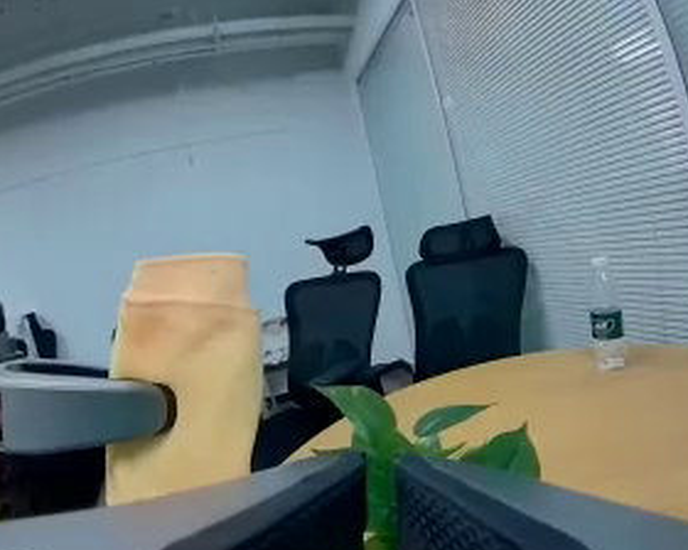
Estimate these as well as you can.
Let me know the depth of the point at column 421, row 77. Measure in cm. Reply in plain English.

Relative to the camera, the point at column 421, row 77 sits at a depth of 183.0 centimetres.

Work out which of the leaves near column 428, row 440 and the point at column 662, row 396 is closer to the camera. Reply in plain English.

Comparing the leaves near column 428, row 440 with the point at column 662, row 396, the nearer to the camera is the leaves near column 428, row 440.

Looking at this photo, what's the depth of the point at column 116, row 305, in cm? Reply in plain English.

The point at column 116, row 305 lies at roughly 258.2 centimetres from the camera.

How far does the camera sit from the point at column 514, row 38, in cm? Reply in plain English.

The point at column 514, row 38 lies at roughly 112.5 centimetres from the camera.

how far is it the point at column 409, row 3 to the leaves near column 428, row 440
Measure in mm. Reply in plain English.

Taking depth into account, the point at column 409, row 3 and the leaves near column 428, row 440 are 2186 millimetres apart.

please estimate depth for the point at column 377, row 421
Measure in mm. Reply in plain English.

Along the camera's viewing axis, the point at column 377, row 421 is 280 millimetres out.

